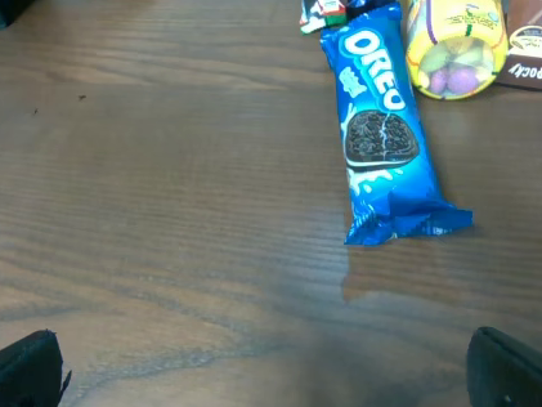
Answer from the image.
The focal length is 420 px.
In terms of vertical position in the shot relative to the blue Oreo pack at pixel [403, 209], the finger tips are further down.
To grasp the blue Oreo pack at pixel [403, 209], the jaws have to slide right.
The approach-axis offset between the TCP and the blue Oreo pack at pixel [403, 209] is 4 inches.
